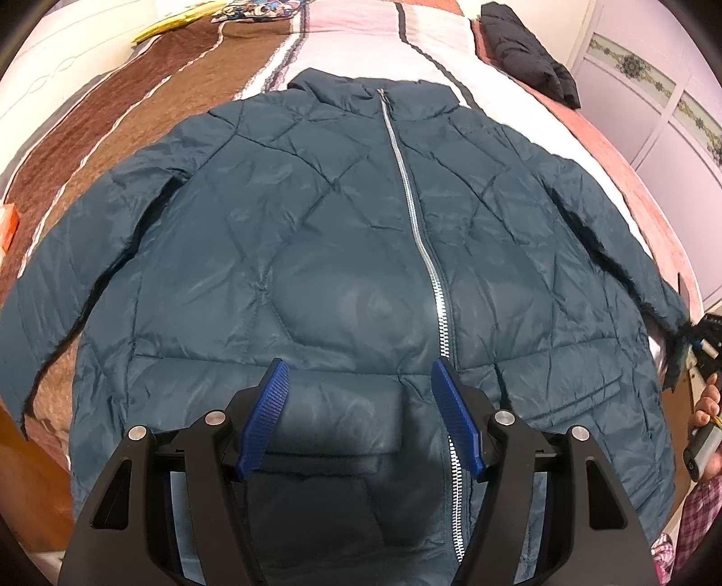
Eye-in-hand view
### So is point (470, 97) further from the camera than 20 centimeters, would you say? Format: JSON
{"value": true}

### Point (444, 151) or point (196, 310), farther from camera? Format: JSON
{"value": "point (444, 151)"}

### Give me the direct distance from point (526, 225) to point (565, 335). Use cm. Format: JSON
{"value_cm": 9.6}

### Point (470, 97) and point (350, 107): distance (cm)? Format: JSON
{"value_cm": 27.0}

